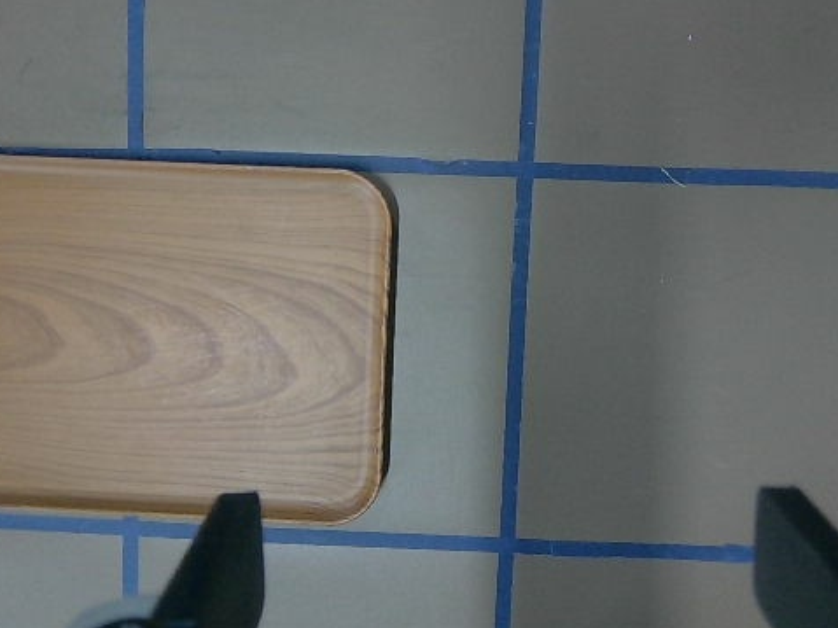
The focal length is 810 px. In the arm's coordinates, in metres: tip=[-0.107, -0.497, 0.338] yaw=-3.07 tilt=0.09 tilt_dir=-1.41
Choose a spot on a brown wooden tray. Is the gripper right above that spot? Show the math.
Brown wooden tray: pixel (139, 341)
Where the gripper would land: (469, 297)
Offset right in the picture ≈ -0.210 m
Offset up in the picture ≈ -0.023 m
Picture right, in the arm's axes = (cos(yaw), sin(yaw)) = (cos(-3.07), sin(-3.07)) = (-0.997, -0.072)
Picture up, in the arm's axes = (-sin(yaw), cos(yaw)) = (0.072, -0.997)
Move = offset right · picture right + offset up · picture up = -0.210 · (-0.997, -0.072) + (-0.023) · (0.072, -0.997) = (0.208, 0.038) m
New position = tip + move = (-0.107, -0.497) + (0.208, 0.038) = (0.101, -0.459) m
Length of the move = √(0.208² + 0.038²) = 0.211 m
Lined up (within 0.02 m)? 0.211 ≥ 0.02, so no
